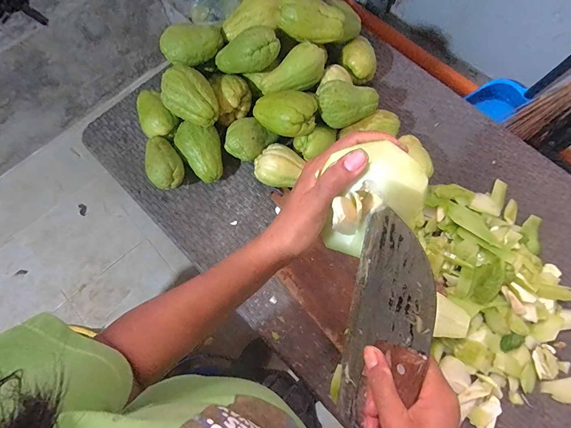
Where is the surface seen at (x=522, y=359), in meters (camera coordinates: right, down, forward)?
(0.443, 0.271, 0.575)

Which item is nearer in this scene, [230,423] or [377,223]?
[230,423]

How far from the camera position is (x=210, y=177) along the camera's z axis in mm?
656

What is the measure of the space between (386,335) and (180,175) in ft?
1.717

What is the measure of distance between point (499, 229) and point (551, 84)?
26.97 inches

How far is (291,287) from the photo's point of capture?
1.998ft

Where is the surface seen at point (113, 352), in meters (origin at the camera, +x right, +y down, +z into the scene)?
(-0.160, 0.129, 0.286)

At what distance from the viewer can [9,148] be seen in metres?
1.319

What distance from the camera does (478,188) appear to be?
68.9 centimetres

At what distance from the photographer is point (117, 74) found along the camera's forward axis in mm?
1458

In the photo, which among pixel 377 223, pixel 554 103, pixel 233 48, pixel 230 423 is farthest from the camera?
pixel 554 103

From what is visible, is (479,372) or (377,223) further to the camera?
(479,372)

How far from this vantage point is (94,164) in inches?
57.23

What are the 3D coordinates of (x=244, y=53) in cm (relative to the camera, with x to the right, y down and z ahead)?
(-8.0, -31.0, 59.4)

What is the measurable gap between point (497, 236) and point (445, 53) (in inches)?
40.19

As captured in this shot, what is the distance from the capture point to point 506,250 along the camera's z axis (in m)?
0.582

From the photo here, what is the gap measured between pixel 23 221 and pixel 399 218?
163.0 cm

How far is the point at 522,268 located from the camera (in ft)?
1.912

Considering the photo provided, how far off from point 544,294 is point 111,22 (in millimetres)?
1709

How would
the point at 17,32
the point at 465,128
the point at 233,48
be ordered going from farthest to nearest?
1. the point at 17,32
2. the point at 465,128
3. the point at 233,48

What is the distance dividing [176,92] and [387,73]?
520 mm

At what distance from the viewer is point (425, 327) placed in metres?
0.230

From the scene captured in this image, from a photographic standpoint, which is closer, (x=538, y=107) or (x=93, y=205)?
(x=538, y=107)
